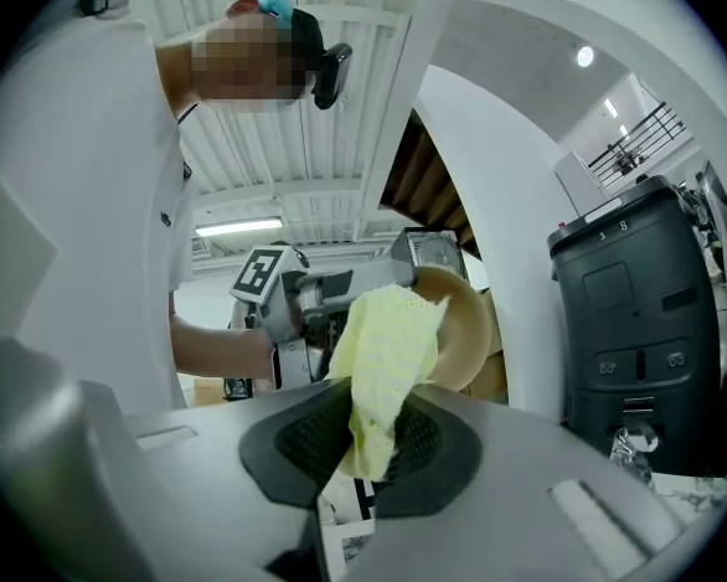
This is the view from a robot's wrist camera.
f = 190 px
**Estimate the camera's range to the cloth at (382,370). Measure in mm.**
93 millimeters

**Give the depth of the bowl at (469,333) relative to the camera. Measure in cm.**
16.9 centimeters

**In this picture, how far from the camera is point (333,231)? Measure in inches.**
128.8 inches

